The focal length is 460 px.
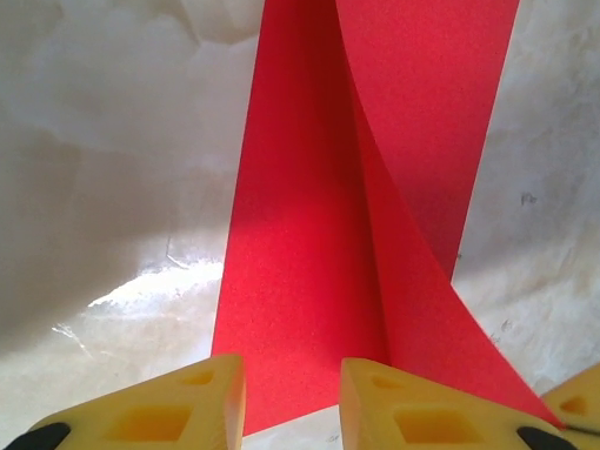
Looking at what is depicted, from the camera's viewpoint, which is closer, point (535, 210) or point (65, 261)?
point (65, 261)

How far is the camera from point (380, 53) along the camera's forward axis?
0.129 metres

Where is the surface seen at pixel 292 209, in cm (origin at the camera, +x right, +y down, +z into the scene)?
(-0.2, -0.4, 12.8)

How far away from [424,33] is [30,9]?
0.104 meters

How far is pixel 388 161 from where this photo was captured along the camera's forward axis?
0.146 meters

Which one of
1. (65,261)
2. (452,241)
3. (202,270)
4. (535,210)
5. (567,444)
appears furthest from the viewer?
(535,210)

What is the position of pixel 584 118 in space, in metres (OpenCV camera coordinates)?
(0.133, -0.050, 0.217)

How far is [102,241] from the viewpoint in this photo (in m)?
0.100

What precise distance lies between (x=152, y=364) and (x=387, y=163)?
0.090m

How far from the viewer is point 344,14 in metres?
0.117

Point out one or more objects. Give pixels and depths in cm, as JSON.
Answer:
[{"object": "sheet", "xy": [415, 78], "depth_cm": 14.1}]

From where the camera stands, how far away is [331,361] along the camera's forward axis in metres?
0.161

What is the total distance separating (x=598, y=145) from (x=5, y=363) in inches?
10.41

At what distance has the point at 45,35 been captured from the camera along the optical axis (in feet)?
0.264

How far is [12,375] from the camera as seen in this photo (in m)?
0.098

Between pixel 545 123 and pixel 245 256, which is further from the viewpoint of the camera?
pixel 545 123

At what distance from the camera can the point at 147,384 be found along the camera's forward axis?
0.252 ft

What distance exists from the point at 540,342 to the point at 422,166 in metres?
0.181
